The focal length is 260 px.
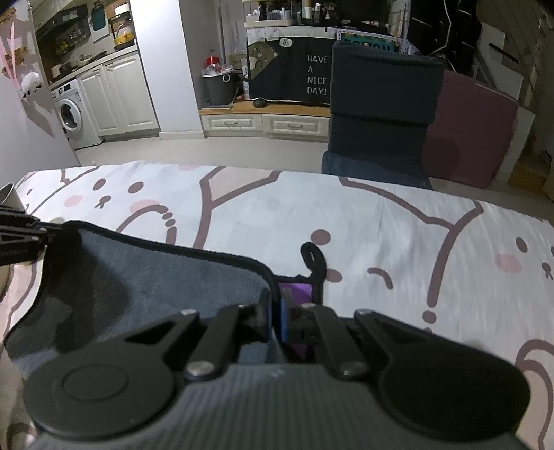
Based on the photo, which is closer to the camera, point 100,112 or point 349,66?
point 349,66

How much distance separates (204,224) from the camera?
10.58 inches

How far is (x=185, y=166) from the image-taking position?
34.4cm

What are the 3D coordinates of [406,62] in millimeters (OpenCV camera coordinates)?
(404, -540, 594)

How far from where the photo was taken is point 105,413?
34 mm

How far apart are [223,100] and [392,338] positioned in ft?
6.717

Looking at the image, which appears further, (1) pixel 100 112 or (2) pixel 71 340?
(1) pixel 100 112

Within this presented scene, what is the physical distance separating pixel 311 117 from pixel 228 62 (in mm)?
920

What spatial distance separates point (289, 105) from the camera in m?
1.709

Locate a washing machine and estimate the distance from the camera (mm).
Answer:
(74, 118), 1894 mm

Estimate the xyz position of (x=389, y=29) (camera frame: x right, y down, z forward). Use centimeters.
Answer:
(78.2, -143.5, 123.4)

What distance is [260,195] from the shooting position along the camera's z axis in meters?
0.294

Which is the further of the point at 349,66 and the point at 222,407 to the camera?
the point at 349,66

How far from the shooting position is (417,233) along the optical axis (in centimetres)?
24.5

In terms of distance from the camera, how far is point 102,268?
20.6cm

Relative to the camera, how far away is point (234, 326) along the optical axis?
0.081 meters

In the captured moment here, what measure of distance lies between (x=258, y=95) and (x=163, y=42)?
0.858 meters

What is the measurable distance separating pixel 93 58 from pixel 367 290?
2.951 metres
